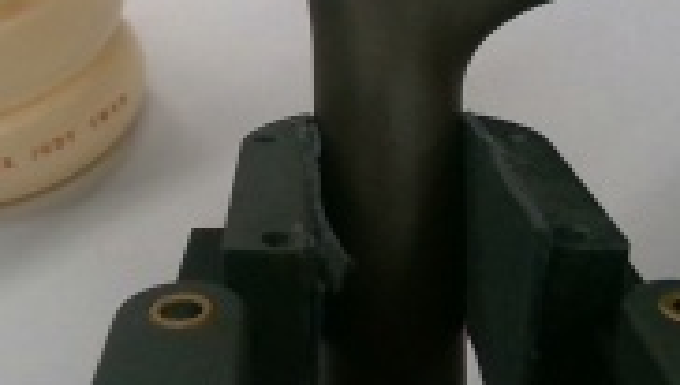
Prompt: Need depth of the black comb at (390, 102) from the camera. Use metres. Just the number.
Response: 0.091

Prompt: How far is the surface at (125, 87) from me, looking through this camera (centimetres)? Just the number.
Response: 26.0

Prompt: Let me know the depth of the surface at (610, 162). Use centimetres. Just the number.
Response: 25.4

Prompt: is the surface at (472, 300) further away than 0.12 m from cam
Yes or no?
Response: No

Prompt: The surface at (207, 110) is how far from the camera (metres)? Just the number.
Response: 0.285

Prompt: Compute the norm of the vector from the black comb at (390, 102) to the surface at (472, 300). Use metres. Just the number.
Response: 0.024

